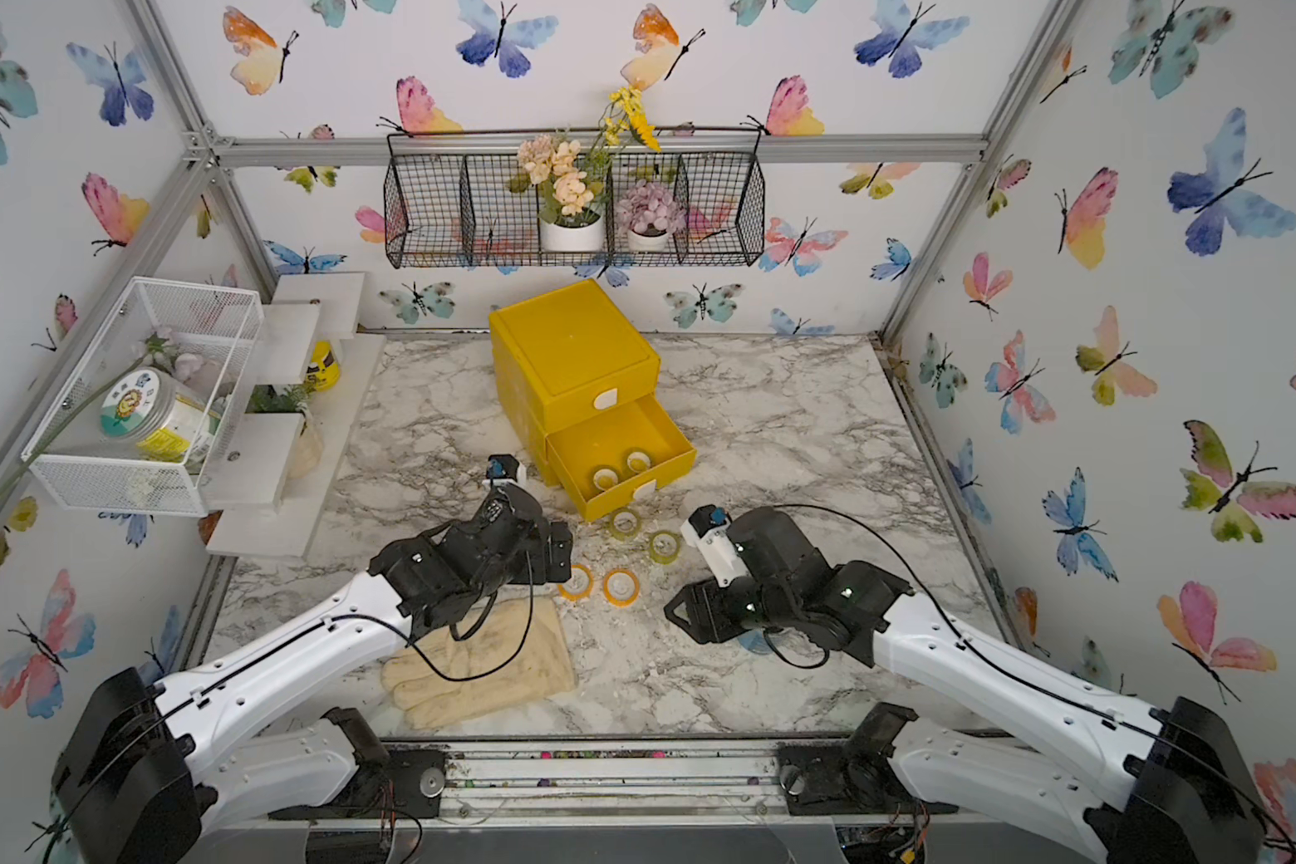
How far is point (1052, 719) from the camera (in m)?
0.451
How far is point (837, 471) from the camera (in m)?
1.048
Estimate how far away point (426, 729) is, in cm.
79.1
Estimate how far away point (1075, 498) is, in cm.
81.8
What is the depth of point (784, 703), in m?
0.816
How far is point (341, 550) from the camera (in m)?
0.956
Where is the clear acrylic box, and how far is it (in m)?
(146, 420), 0.633 m
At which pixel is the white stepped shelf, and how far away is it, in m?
(276, 480), 0.840 m
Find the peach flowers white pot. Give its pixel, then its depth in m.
(565, 176), 0.819 m
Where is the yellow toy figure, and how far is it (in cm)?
(326, 371), 109.5 cm
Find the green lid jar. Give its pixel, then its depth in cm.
(143, 400), 64.3 cm
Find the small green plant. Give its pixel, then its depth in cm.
(262, 400), 97.5 cm
